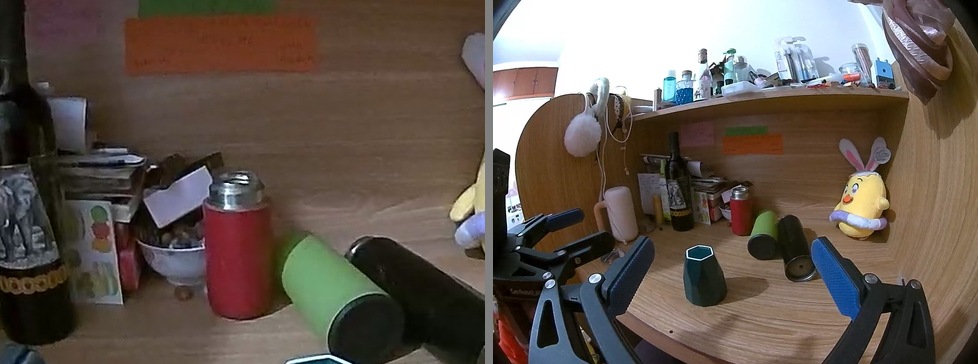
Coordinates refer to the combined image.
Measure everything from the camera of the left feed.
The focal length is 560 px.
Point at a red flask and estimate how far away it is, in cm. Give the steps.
Pixel: (238, 257)
Edges: (234, 171), (244, 319)
Size in pixels = √((244 − 234)² + (319 − 171)²) = 148 px
Real size ≈ 13.6 cm
Distance = focal length × real size ÷ size in pixels = 560 × 13.6 ÷ 148 = 51.5 cm
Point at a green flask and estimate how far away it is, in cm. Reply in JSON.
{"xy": [340, 300], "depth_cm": 41.9}
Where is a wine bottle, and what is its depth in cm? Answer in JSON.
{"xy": [24, 205], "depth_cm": 41.1}
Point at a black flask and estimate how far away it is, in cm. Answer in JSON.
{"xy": [443, 314], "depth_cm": 40.7}
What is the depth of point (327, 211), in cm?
66.5
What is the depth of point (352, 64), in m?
0.62
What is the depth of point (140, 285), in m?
0.57
